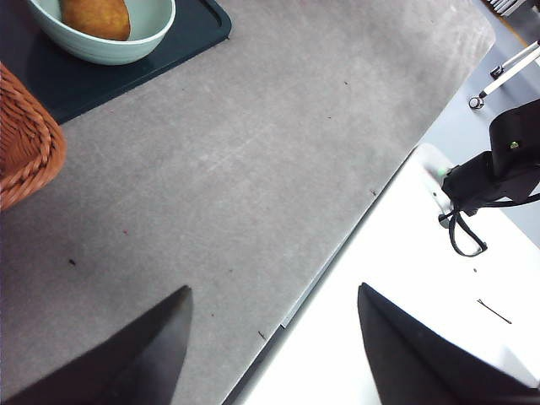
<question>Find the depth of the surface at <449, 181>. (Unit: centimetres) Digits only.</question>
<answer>50.7</answer>
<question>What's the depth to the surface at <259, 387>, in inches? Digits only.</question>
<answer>12.1</answer>
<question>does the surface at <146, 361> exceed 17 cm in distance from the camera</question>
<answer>Nope.</answer>
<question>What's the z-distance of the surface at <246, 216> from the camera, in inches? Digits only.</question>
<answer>14.3</answer>
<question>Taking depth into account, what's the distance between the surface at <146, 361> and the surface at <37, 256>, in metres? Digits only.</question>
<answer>0.233</answer>
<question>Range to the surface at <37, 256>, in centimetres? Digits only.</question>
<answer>27.3</answer>
